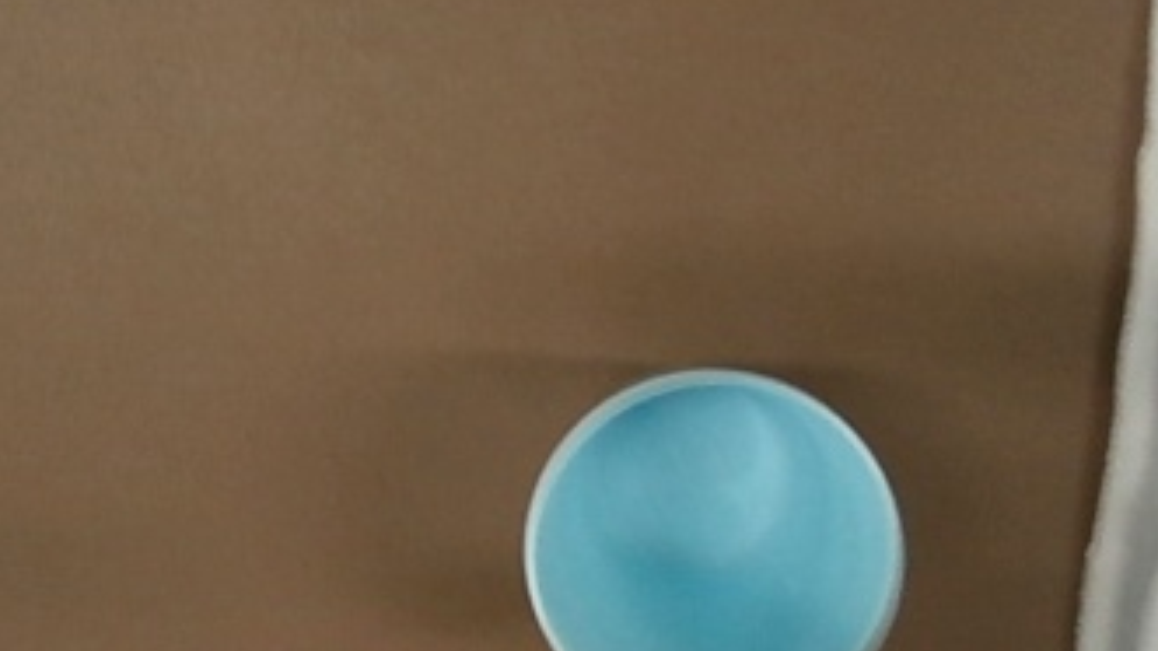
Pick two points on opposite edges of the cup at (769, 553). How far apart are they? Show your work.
Physical size: about 8.6 cm
Edge pixels: (526, 553), (904, 553)
Apparent size = 904 - 526 = 378 px
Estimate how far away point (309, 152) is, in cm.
34.7
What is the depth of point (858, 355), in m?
0.353
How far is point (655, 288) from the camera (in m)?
0.351
